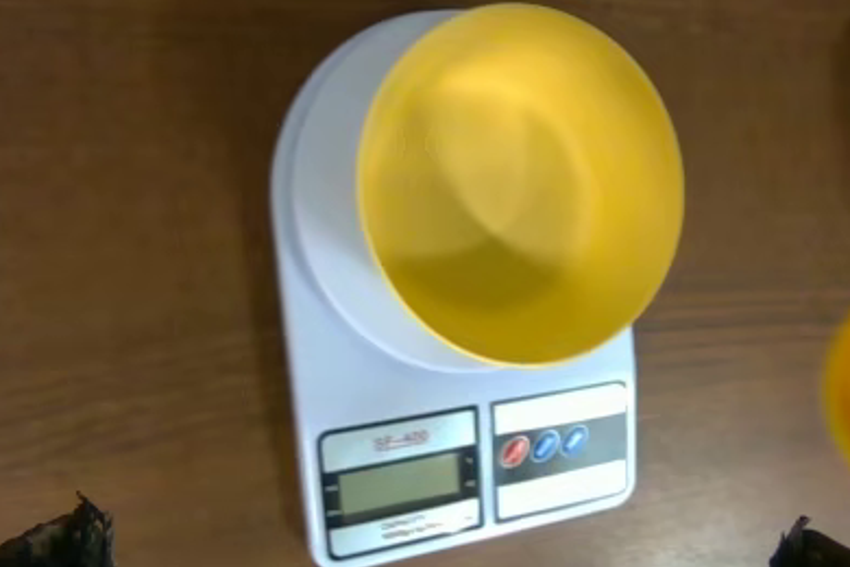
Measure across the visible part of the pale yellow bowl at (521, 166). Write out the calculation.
Actual span: about 12.0 cm
Edges: (520, 5), (520, 365)
Span in the image = 365 - 5 = 360 px
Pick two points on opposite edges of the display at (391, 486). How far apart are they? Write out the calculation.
Actual span: about 5.0 cm
Edges: (341, 497), (458, 472)
Span in the image = sqrt((458 - 341)^2 + (497 - 472)^2) = 120 px
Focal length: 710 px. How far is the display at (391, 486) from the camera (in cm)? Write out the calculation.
Depth = focal length * actual span / span in the image = 710 * 5.0 / 120 = 29.6 cm
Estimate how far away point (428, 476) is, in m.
0.296
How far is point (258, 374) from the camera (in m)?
0.290
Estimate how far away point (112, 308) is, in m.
0.271
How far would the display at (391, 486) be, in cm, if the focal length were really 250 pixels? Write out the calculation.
Depth = focal length * actual span / span in the image = 250 * 5.0 / 120 = 10.4 cm
